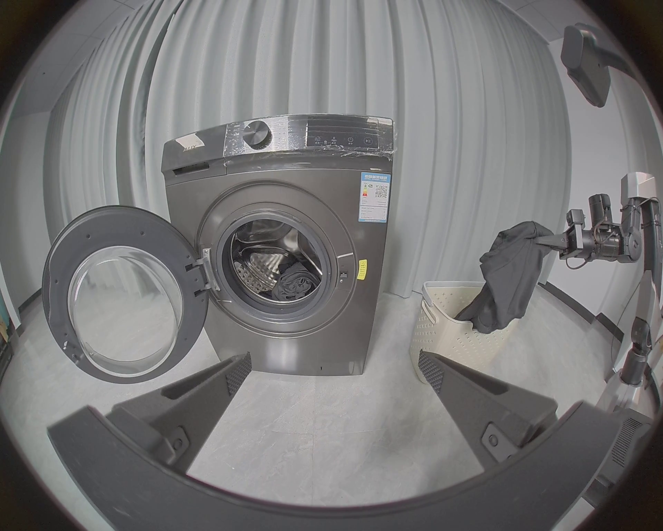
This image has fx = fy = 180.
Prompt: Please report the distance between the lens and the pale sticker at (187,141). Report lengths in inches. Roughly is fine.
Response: 12 inches

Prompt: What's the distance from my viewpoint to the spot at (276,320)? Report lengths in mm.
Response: 524 millimeters

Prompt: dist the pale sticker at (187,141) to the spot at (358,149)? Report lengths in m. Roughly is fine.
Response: 0.42 meters

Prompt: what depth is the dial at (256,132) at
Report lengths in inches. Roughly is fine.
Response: 12 inches

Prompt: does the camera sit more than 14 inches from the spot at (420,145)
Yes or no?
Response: Yes

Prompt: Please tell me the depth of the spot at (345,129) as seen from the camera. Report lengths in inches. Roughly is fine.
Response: 13 inches

